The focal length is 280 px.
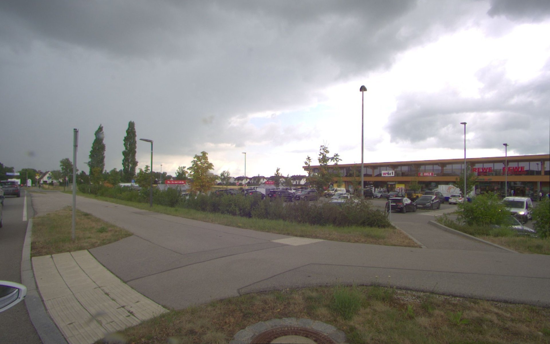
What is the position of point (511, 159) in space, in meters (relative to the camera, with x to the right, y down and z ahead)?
(45.61, -3.25, 54.26)

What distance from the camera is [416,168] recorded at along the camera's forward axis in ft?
228

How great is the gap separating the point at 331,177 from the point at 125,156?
240 feet

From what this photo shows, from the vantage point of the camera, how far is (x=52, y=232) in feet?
24.8

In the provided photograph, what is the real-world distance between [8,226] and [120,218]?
3296 mm

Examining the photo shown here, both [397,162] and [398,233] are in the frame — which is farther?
[397,162]

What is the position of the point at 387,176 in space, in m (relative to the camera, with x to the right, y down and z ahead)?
(26.38, -0.22, 66.09)

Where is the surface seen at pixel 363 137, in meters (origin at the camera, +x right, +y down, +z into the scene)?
(5.35, -2.33, 17.08)

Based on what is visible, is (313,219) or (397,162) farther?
(397,162)

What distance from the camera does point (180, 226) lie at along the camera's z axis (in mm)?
9415

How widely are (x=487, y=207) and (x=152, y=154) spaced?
17243 mm

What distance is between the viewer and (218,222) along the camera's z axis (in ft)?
35.1

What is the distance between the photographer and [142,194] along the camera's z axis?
3086 cm

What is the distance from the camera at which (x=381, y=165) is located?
3005 inches

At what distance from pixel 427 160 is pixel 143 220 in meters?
68.1

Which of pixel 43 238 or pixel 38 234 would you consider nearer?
pixel 43 238

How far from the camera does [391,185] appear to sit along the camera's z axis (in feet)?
219

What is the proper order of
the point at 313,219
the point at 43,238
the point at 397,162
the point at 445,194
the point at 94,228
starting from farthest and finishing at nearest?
the point at 397,162 → the point at 445,194 → the point at 313,219 → the point at 94,228 → the point at 43,238

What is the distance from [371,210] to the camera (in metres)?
10.4

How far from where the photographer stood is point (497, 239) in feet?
24.6

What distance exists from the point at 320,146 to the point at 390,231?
24.2 feet

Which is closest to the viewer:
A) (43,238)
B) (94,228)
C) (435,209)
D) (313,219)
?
(43,238)

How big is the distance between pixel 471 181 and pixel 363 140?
16.7 metres
